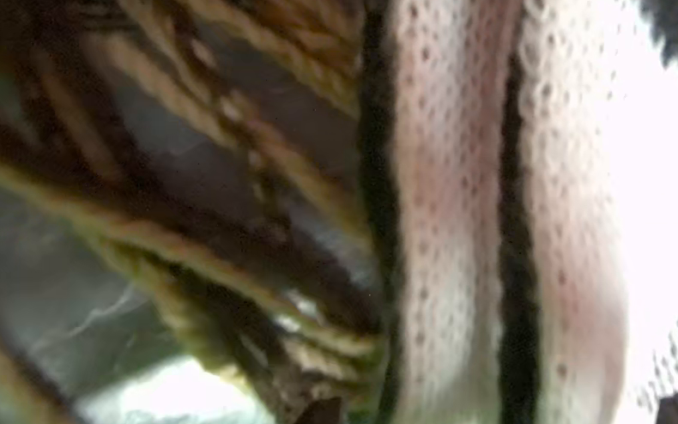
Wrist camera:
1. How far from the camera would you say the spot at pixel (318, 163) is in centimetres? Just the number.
10.9
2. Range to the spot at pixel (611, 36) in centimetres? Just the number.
7.3
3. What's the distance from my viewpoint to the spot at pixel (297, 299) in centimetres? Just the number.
11.9
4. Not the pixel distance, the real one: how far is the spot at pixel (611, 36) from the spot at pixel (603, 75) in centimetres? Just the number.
0.5
